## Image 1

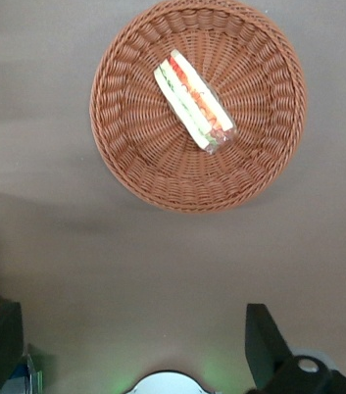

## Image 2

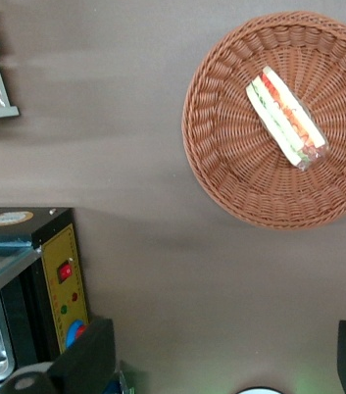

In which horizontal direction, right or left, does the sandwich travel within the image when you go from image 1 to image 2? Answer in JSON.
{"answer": "right"}
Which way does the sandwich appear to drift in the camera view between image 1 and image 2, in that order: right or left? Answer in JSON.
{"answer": "right"}
